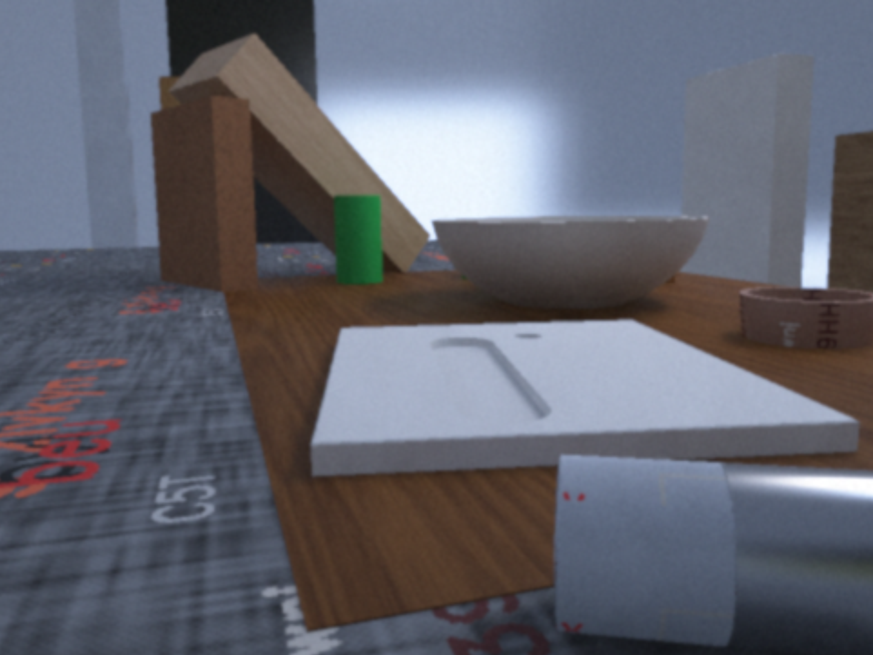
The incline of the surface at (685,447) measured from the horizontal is 90°.
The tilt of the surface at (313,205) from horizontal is 43°.
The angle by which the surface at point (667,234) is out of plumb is 17°.
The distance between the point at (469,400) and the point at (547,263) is 20 cm.
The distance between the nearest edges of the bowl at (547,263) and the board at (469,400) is 6 cm.
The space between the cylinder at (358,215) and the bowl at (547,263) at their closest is 9 cm.
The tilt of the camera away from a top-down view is 81°.
